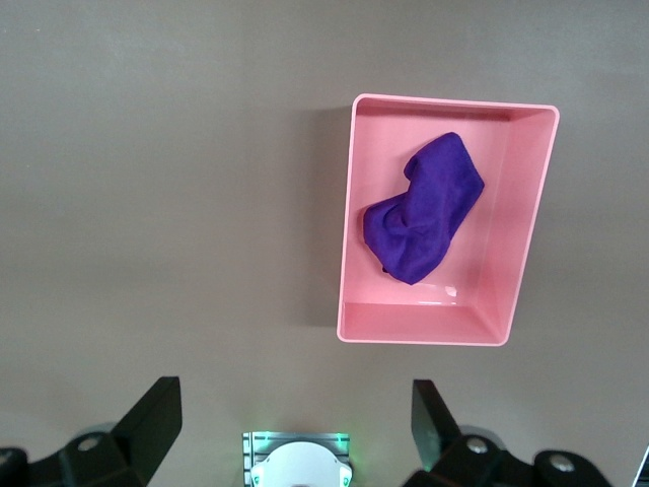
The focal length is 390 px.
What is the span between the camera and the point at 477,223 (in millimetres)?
595

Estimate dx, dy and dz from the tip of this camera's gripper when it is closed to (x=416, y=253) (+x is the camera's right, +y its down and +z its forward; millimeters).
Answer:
(142, -48, 412)

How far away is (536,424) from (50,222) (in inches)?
35.16

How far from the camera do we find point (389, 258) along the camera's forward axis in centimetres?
58.2

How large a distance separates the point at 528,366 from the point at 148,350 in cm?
65.3

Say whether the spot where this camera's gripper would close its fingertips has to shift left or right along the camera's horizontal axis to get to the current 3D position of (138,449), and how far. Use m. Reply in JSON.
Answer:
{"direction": "left", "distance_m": 0.046}

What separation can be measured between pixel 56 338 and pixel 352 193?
0.540 meters

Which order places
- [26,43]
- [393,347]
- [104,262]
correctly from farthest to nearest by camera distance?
[393,347] > [104,262] > [26,43]

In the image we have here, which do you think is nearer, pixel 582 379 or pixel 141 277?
pixel 141 277

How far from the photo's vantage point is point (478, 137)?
0.553 metres

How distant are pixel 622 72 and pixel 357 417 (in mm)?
672

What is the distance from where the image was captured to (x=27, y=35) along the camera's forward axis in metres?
0.499

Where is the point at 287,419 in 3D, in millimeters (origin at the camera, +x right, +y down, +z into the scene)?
(-72, 316, 708)

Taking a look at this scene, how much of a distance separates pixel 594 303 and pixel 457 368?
0.248 meters

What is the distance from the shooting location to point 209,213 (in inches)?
22.79

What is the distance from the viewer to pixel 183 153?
55.0cm

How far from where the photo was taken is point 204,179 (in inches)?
22.11

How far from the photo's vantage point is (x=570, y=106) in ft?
1.777

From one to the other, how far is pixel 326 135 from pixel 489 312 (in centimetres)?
35.8

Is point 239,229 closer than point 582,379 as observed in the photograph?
Yes

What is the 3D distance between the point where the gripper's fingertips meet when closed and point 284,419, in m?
0.604

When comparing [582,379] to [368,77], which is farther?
[582,379]

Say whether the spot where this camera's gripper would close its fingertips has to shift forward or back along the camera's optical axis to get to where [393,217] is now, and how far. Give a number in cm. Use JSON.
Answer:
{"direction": "forward", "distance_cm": 39.8}

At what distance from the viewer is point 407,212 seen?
0.545 m

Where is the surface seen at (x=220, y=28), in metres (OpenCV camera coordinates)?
(-0.137, -0.278, 0.501)

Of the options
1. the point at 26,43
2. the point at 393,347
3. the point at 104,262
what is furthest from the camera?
the point at 393,347

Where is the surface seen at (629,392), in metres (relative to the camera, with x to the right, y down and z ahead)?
(0.546, 0.266, 0.703)
